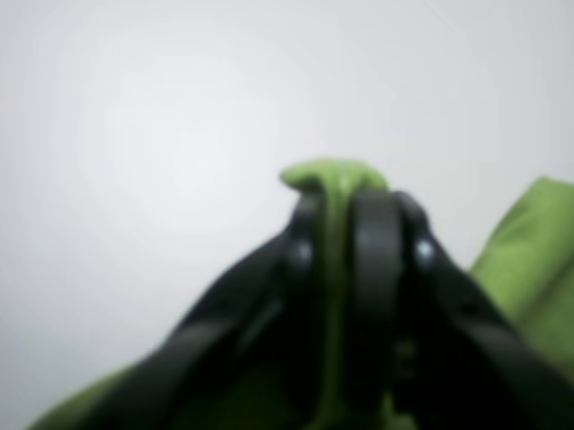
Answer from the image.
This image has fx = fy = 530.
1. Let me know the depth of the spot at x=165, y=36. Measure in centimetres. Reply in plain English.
In camera coordinates, the spot at x=165, y=36 has a depth of 18.9 centimetres.
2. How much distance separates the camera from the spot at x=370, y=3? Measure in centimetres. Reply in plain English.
The distance from the camera to the spot at x=370, y=3 is 21.2 centimetres.
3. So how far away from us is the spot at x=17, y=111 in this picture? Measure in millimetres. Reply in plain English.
In this image, the depth of the spot at x=17, y=111 is roughly 171 millimetres.
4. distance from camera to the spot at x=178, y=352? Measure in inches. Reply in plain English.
The z-distance from the camera to the spot at x=178, y=352 is 3.0 inches.
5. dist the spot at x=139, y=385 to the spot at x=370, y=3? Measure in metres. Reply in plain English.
The 3D distance between the spot at x=139, y=385 and the spot at x=370, y=3 comes to 0.184 metres.
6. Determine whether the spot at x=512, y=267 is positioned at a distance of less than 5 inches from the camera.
no
